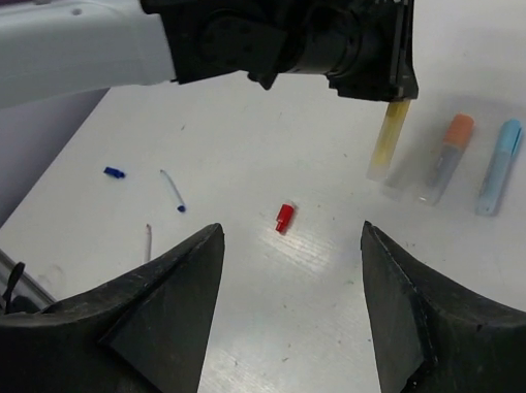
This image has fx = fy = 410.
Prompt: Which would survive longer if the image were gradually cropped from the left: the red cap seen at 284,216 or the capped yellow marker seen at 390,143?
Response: the capped yellow marker

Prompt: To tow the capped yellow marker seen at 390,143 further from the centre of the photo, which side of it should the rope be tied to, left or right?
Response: right

